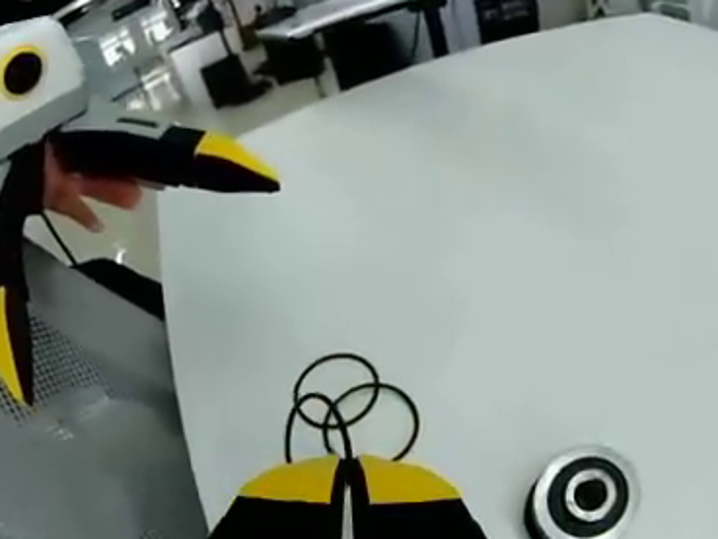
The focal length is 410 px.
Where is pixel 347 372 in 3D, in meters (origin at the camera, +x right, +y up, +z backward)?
(-0.006, -0.052, -0.203)

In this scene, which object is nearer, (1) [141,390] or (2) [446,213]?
(1) [141,390]

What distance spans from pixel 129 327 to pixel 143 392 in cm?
5.1

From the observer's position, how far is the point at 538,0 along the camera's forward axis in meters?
1.702

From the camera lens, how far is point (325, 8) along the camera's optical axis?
634mm

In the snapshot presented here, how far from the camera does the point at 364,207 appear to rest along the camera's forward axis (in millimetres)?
309

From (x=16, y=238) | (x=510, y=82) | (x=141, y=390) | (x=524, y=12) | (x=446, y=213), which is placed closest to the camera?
(x=16, y=238)

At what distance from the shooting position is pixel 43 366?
17.4 cm

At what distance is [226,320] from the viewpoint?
9.97 inches

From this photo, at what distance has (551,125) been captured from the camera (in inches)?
13.37

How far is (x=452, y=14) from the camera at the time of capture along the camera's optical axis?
1.675 metres

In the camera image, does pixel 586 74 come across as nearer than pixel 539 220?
No

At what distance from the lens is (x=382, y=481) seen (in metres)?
0.087

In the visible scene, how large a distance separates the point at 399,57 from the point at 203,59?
2180mm

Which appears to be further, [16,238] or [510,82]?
[510,82]

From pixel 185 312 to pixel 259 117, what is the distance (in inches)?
117.25

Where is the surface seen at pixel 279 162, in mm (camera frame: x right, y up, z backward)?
(-82, 110, -409)

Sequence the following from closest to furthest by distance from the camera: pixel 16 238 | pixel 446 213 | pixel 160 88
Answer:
pixel 16 238 → pixel 446 213 → pixel 160 88

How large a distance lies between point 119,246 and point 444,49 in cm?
210.0

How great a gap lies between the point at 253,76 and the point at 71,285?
3.813 metres

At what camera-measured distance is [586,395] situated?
0.519ft

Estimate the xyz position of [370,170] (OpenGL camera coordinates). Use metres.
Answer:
(0.010, 0.086, -0.349)

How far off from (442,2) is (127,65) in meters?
5.145
